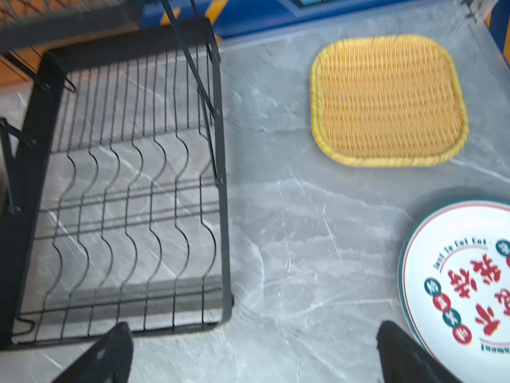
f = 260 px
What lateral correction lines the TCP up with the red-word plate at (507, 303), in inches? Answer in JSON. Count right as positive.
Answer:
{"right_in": 11.0}
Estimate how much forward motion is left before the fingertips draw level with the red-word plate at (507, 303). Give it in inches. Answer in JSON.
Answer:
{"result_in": 5.7}
